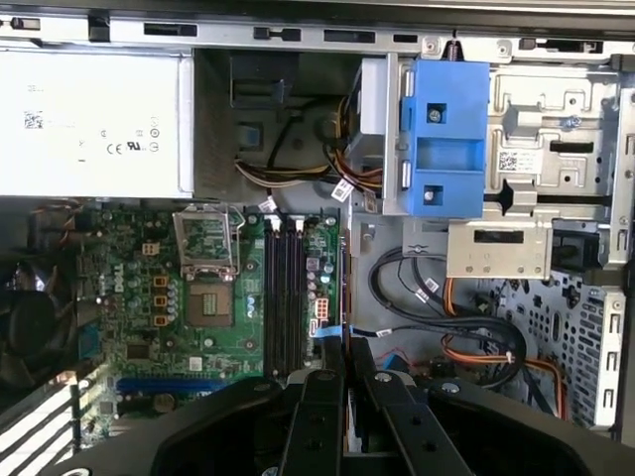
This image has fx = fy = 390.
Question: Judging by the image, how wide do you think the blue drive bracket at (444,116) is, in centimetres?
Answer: 4.1

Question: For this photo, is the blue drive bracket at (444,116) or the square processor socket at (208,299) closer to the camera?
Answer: blue drive bracket

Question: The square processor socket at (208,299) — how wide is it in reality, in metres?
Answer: 0.040

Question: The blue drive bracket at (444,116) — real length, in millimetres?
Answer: 82

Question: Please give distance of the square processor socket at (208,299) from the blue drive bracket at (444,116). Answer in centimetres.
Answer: 26.1

